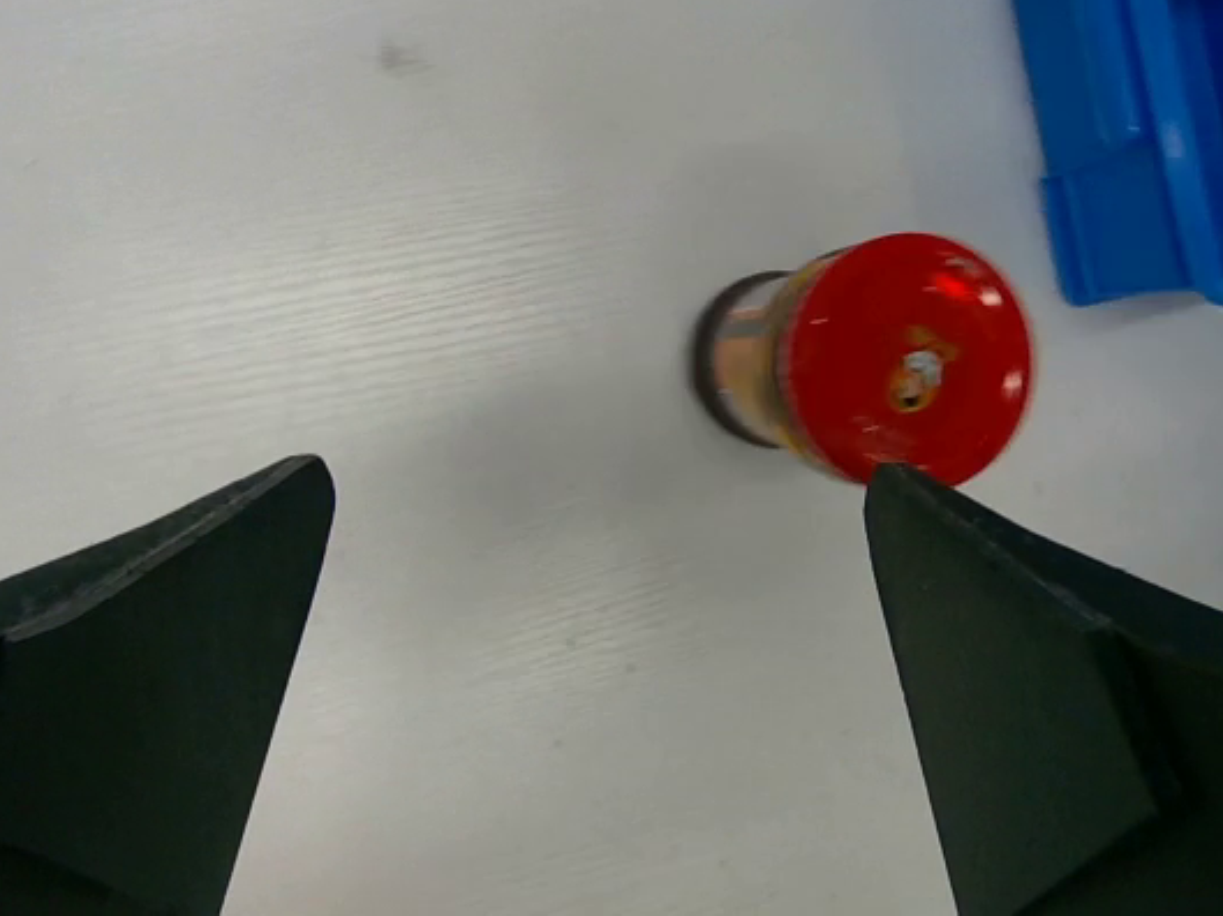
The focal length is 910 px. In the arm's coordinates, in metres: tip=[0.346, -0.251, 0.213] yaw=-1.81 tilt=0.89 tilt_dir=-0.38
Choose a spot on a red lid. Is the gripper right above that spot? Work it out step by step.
Red lid: pixel (905, 355)
Going straight down, the gripper lands at: (526, 420)
Offset right in the picture: about 0.085 m
Offset up in the picture: about 0.023 m
Picture right, in the arm's axes = (cos(yaw), sin(yaw)) = (cos(-1.81), sin(-1.81)) = (-0.237, -0.972)
Picture up, in the arm's axes = (-sin(yaw), cos(yaw)) = (0.972, -0.237)
Move = offset right * picture right + offset up * picture up = 0.085 * (-0.237, -0.972) + 0.023 * (0.972, -0.237) = (0.002, -0.088) m
Goal = tip + move = (0.346, -0.251) + (0.002, -0.088) = (0.348, -0.339) m
Distance to move = sqrt(0.002^2 + (-0.088)^2) = 0.088 m
Lined up (within 0.02 m)? 0.088 >= 0.02, so no
